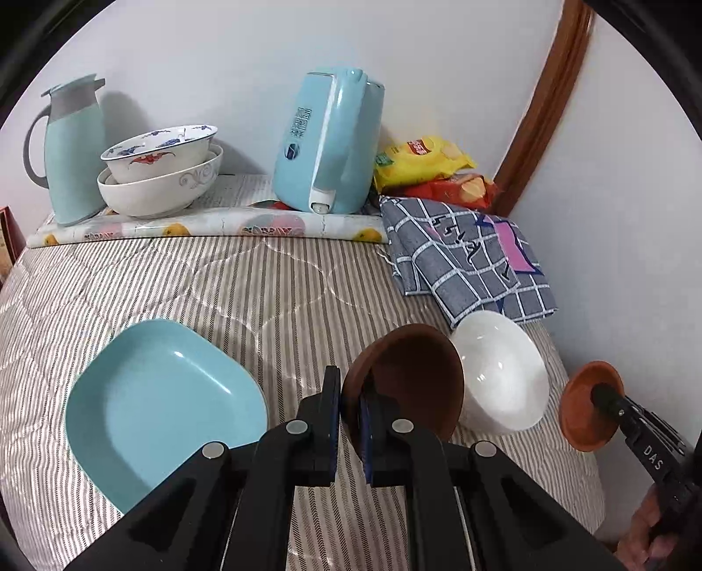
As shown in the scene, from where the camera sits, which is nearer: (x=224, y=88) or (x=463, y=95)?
(x=224, y=88)

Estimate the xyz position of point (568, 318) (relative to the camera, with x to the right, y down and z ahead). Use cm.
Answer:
(43.9, 2.5, 40.0)

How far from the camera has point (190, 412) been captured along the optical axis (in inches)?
6.53

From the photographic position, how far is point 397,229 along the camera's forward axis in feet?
1.001

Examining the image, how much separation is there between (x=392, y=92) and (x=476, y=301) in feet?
1.258

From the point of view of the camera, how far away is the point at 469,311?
0.819 ft

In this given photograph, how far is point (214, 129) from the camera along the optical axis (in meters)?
0.291

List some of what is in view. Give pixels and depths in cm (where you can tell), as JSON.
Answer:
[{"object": "folded checked cloth", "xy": [470, 259], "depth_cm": 33.0}, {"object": "dark brown bowl", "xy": [413, 378], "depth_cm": 13.3}, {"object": "white bowl", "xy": [500, 378], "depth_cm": 24.0}, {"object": "light blue jug", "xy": [72, 149]}, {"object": "blue kettle", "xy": [326, 141], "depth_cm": 23.5}]

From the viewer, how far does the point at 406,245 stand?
300 millimetres

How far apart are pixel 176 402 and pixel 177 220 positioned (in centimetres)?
22.0

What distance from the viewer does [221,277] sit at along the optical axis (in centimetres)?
26.4

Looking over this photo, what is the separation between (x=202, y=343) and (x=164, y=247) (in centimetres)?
17.7

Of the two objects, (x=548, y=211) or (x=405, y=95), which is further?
(x=548, y=211)

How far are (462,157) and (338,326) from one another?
0.344m

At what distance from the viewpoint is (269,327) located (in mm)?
242

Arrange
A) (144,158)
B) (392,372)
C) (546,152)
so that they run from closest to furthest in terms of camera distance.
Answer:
1. (392,372)
2. (144,158)
3. (546,152)

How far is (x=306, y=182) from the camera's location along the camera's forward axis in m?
0.315

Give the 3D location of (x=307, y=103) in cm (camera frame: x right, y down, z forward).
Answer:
(-4.8, -24.8, 26.2)
